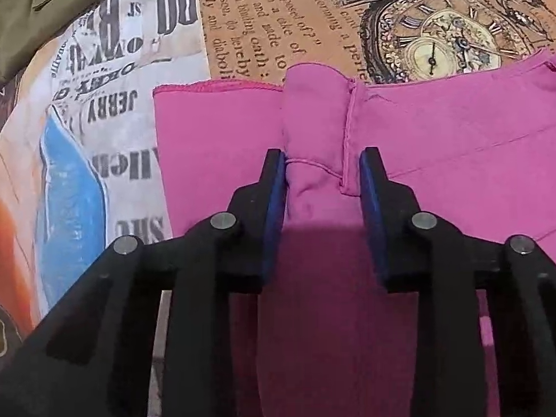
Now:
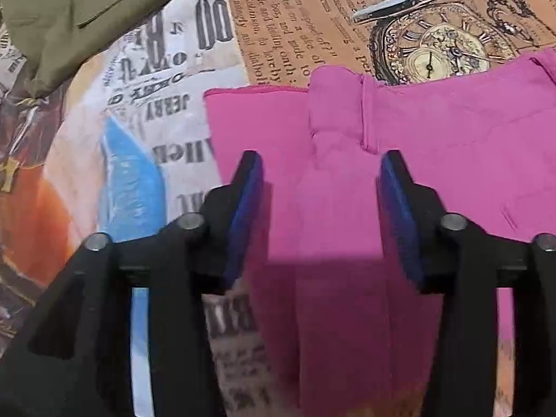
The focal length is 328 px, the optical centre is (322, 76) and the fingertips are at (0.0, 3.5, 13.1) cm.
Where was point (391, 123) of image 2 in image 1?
[380, 132]
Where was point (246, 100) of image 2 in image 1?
[204, 100]
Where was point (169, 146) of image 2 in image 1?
[112, 156]
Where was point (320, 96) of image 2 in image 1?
[295, 100]
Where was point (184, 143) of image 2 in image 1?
[128, 152]
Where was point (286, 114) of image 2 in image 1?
[254, 117]
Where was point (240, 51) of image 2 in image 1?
[204, 36]
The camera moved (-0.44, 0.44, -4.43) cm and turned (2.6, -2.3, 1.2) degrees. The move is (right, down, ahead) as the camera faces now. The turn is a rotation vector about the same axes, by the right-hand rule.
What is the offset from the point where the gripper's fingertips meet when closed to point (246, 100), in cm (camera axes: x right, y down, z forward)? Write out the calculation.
Same point in image 1: (204, 100)
Lens distortion: too large to triangulate
Depth by eye ≈ 18.6 cm
Right of the camera = (x − centre x) × depth ÷ focal length = (246 − 322) × 18.6 ÷ 328 = -4.3 cm
Down from the camera = (y − centre y) × depth ÷ focal length = (100 − 76) × 18.6 ÷ 328 = 1.4 cm
From the fingertips = (right, down, depth) − fingertips = (-4.3, 1.4, 18.6) − (0.0, 3.5, 13.1) = (-4.3, -2.1, 5.5) cm
Between the fingers? no
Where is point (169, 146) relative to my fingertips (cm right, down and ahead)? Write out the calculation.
Same point in image 1: (112, 156)
Lens distortion: too large to triangulate
Depth by eye ≈ 17.7 cm
Right of the camera ≈ -9.1 cm
Down from the camera ≈ 4.2 cm
From the fingertips = (right, down, depth) − fingertips = (-9.1, 4.2, 17.7) − (0.0, 3.5, 13.1) = (-9.1, 0.7, 4.6) cm
Between the fingers? no
